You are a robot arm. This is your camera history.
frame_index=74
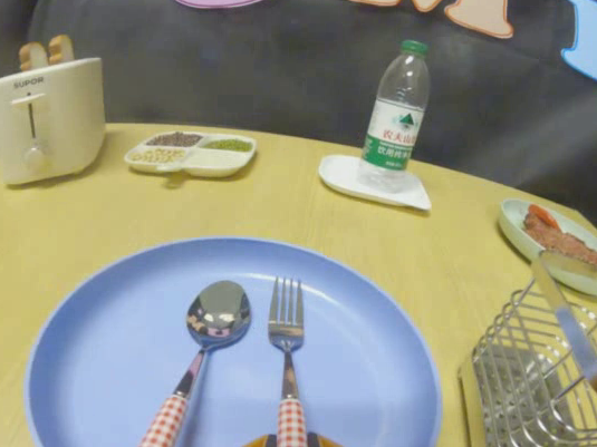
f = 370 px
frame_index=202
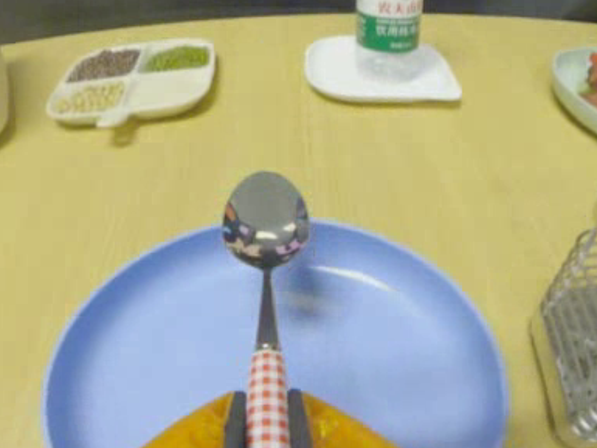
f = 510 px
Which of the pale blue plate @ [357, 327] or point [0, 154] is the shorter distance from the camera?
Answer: the pale blue plate @ [357, 327]
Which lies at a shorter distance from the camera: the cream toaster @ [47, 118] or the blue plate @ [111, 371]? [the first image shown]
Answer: the blue plate
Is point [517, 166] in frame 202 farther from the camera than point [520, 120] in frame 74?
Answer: no
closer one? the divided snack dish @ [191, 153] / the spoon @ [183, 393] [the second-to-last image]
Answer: the spoon
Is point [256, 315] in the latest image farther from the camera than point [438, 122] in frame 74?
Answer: no
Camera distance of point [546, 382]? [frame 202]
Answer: roughly 23.0 centimetres
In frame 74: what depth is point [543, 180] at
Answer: roughly 65.7 centimetres
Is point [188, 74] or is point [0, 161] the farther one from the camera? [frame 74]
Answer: point [188, 74]
